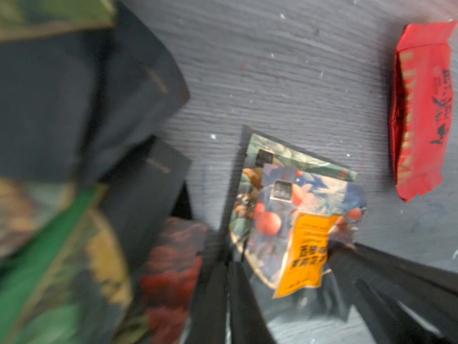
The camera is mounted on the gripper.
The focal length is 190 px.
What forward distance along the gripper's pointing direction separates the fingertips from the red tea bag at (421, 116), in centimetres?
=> The red tea bag at (421, 116) is 6.6cm ahead.
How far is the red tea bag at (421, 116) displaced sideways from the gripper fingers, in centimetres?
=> 13.2cm right, roughly.
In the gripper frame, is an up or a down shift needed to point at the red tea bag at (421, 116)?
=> You'd move up.
